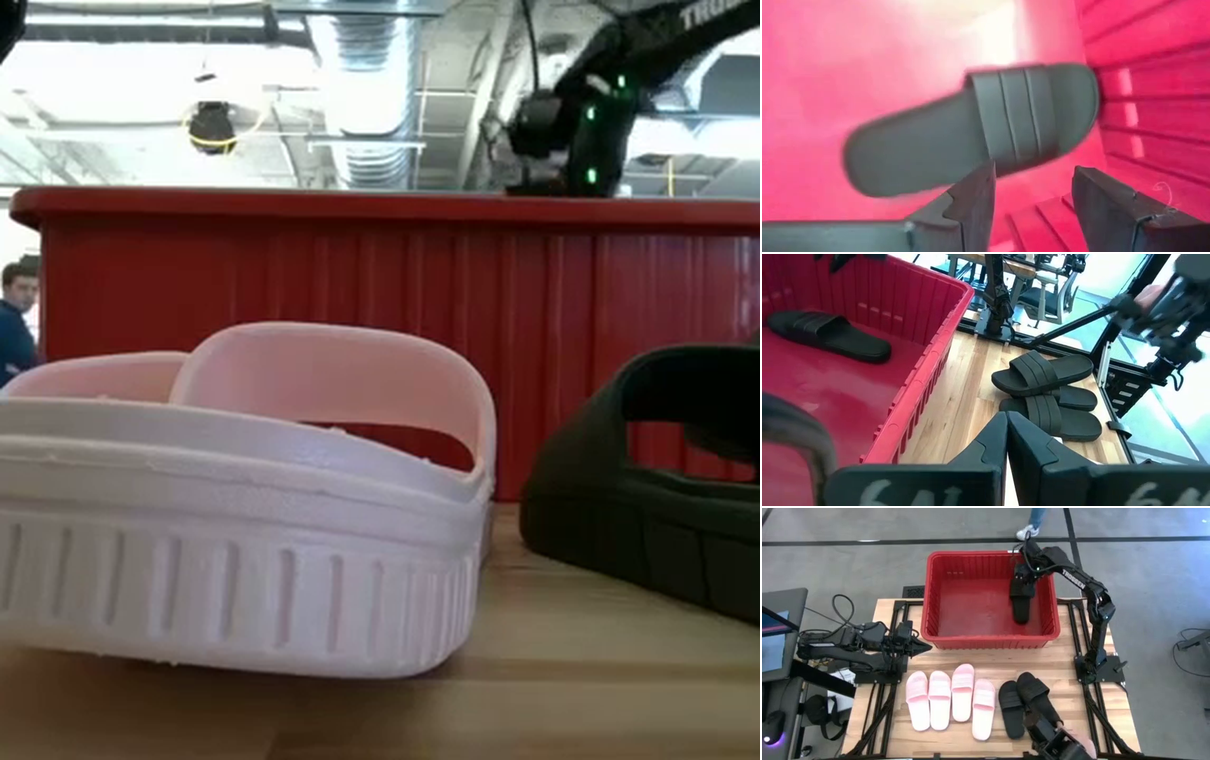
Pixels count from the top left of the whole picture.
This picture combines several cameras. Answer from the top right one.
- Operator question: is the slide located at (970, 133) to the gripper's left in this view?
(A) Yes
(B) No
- A
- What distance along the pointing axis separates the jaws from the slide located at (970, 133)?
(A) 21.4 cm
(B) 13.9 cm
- B
